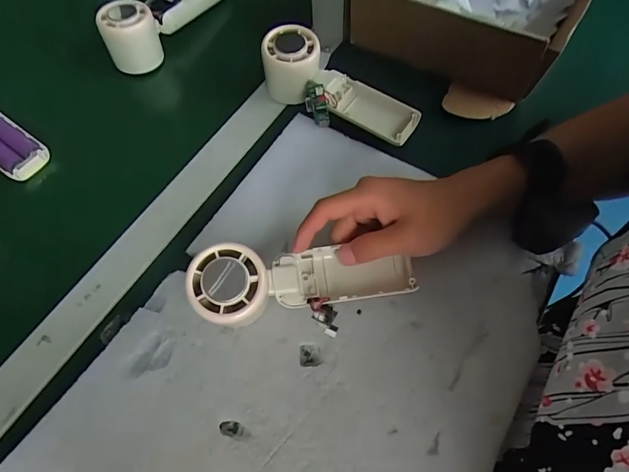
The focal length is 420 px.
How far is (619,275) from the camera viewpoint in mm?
239

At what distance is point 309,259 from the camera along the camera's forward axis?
0.33 m

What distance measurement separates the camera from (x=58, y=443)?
29.3cm

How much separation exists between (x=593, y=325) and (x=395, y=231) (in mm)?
132

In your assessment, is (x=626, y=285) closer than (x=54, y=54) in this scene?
Yes

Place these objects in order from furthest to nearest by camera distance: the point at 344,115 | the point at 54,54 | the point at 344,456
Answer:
the point at 54,54 > the point at 344,115 > the point at 344,456

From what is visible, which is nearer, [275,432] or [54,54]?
[275,432]

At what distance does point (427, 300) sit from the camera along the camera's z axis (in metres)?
0.33

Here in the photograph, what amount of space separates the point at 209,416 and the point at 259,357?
0.05m

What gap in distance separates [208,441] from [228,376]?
4.5 cm

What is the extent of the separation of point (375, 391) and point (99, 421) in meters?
0.20

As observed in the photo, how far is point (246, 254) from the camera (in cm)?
29.7

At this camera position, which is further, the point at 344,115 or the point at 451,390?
the point at 344,115

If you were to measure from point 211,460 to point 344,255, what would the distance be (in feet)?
0.56

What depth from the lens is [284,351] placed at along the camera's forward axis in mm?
324

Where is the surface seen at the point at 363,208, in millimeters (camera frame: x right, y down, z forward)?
(35, -20, 306)

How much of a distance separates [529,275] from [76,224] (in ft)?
1.58

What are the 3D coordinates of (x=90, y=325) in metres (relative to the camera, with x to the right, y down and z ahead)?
(-0.183, 0.074, 0.346)

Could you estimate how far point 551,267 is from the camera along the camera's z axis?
347 mm

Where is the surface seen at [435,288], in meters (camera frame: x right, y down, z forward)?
(0.095, 0.041, 0.331)

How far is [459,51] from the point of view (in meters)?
0.41

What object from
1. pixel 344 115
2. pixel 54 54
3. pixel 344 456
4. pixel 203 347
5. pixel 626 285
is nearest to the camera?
pixel 626 285

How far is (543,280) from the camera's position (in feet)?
1.13
